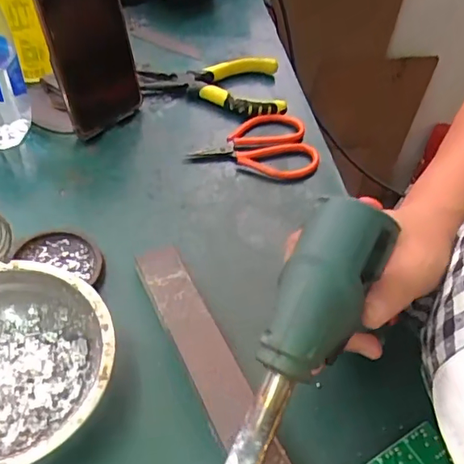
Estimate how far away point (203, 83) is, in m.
0.477
